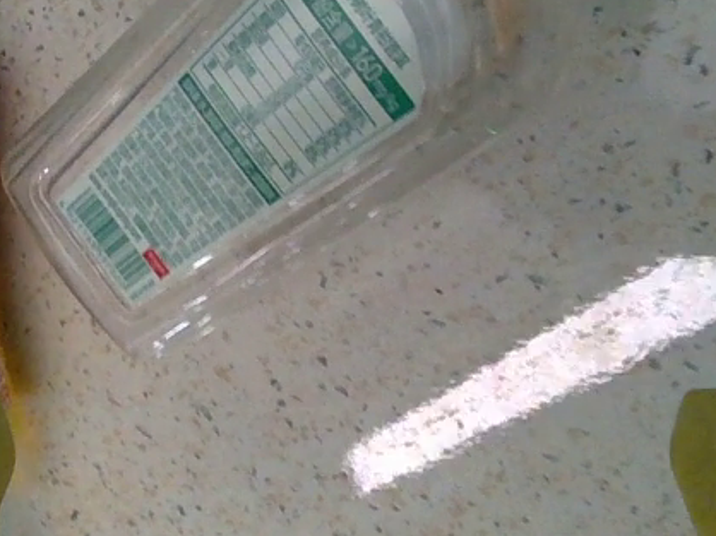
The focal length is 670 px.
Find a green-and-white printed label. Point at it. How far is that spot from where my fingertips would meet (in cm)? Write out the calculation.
Where the fingertips would meet: pixel (339, 425), depth ≈ 9.3 cm
Green-and-white printed label: pixel (310, 76), depth ≈ 10.6 cm
Forward = object depth - fingertip depth = 10.6 - 9.3 = 1.3 cm
Right of the fingertips ≈ -0.4 cm
Down from the fingertips ≈ -5.0 cm
Straight-line distance = √(forward² + right² + down²) = √(1.3² + (-0.4)² + (-5.0)²) = 5.2 cm
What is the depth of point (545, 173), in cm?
15.4
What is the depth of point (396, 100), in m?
0.103
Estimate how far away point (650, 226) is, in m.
0.149
